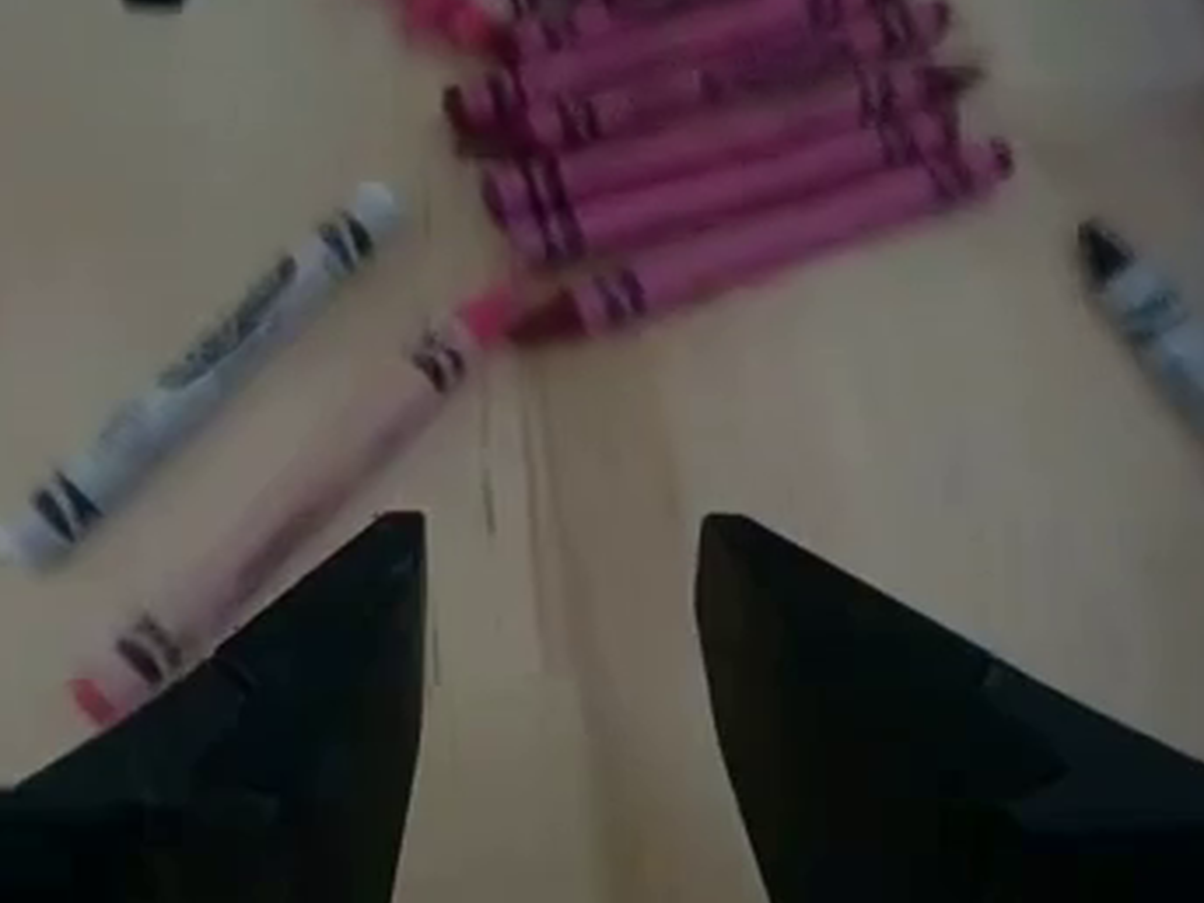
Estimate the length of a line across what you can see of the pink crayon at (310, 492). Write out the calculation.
Physical size ≈ 8.9 cm
Opposite edges: (89, 714), (509, 293)
Size in the image = √((509 - 89)² + (714 - 293)²) = 595 px
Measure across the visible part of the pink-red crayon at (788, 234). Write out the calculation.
Physical size ≈ 9.1 cm
Opposite edges: (513, 333), (1011, 155)
Size in the image = √((1011 - 513)² + (333 - 155)²) = 529 px
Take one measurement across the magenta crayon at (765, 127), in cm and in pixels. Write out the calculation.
Physical size ≈ 9.1 cm
Opposite edges: (484, 196), (974, 76)
Size in the image = √((974 - 484)² + (196 - 76)²) = 504 px
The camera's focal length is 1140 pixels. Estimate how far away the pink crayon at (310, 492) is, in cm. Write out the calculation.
Distance = focal length · physical size / size in the image = 1140 · 8.9 / 595 = 17.1 cm
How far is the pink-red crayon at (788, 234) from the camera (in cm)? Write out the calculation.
Distance = focal length · physical size / size in the image = 1140 · 9.1 / 529 = 19.6 cm
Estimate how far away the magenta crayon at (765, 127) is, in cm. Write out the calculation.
Distance = focal length · physical size / size in the image = 1140 · 9.1 / 504 = 20.6 cm
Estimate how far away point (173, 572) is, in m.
0.171
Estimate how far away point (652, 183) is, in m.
0.190
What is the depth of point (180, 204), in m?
0.193
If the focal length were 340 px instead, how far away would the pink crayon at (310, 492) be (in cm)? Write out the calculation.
Distance = focal length · physical size / size in the image = 340 · 8.9 / 595 = 5.1 cm
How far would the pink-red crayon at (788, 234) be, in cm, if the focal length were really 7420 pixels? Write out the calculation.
Distance = focal length · physical size / size in the image = 7420 · 9.1 / 529 = 127.6 cm
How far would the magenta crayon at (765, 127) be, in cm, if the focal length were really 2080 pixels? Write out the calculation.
Distance = focal length · physical size / size in the image = 2080 · 9.1 / 504 = 37.6 cm
